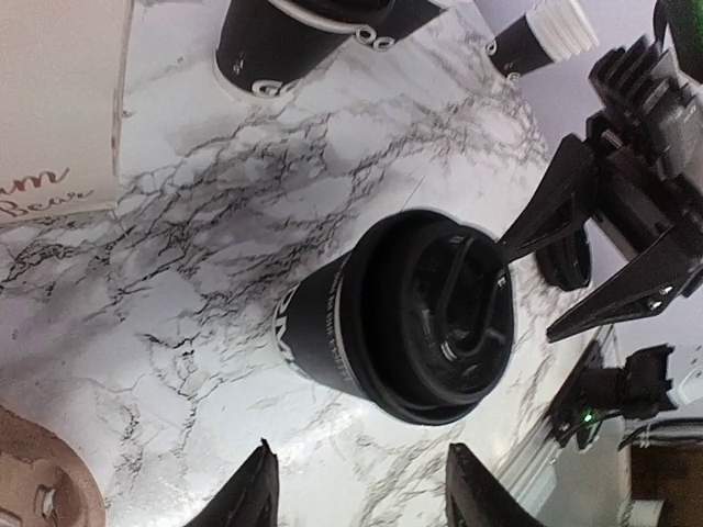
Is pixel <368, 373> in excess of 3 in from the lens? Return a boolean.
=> True
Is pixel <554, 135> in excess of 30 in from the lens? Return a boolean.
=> False
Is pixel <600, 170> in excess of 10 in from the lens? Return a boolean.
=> False
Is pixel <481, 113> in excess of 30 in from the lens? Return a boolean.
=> False
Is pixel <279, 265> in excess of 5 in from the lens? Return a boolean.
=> True
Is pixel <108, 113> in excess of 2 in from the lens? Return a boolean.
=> True
